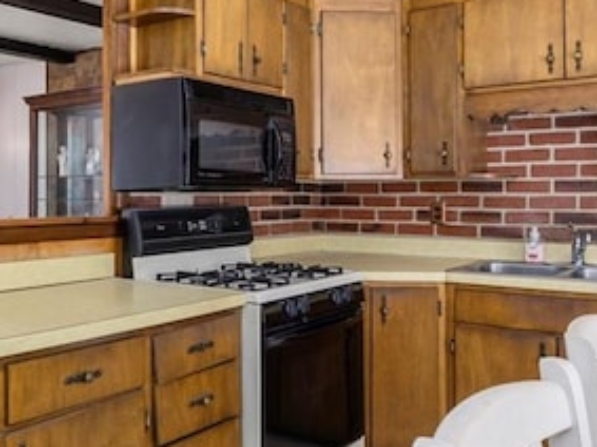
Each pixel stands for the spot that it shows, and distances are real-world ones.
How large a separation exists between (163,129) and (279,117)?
640 mm

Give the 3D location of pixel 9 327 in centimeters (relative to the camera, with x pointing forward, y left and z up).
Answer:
(161, 68, -25)

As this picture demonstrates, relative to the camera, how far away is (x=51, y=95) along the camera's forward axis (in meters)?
2.52

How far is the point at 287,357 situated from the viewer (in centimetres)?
248

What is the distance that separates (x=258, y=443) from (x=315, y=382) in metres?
0.38

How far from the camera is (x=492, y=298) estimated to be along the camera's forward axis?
303cm

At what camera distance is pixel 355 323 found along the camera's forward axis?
2.95m

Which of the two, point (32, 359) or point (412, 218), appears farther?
point (412, 218)

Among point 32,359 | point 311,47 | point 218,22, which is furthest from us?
point 311,47

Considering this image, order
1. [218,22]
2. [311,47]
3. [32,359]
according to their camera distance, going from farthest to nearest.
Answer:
[311,47] > [218,22] > [32,359]

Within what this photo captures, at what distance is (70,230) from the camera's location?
247 cm

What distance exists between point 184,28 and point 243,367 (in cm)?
126

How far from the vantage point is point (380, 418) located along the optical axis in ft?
10.2

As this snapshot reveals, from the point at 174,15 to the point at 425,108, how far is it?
134 cm

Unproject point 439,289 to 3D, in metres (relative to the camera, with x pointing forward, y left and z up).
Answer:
(3.11, -0.56, -0.27)

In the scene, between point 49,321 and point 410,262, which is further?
point 410,262

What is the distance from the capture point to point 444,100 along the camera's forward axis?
341 cm

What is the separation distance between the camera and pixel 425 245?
377 centimetres

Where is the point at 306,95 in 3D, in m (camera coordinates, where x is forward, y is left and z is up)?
(3.34, -0.03, 0.58)

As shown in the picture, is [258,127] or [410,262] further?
[410,262]

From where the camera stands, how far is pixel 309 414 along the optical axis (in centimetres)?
261

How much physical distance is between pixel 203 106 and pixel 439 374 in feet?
4.87

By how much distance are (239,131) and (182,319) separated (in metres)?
0.96
